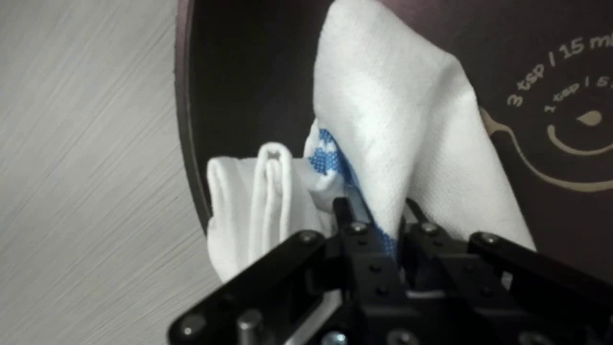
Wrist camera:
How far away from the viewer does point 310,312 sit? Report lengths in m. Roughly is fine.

0.12 meters.

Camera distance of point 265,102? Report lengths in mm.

168 millimeters.

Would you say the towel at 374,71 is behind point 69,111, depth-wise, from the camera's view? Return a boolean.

False

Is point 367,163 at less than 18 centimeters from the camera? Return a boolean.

True

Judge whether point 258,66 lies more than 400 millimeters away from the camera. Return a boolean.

False

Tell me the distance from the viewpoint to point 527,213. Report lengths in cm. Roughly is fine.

16 centimeters.

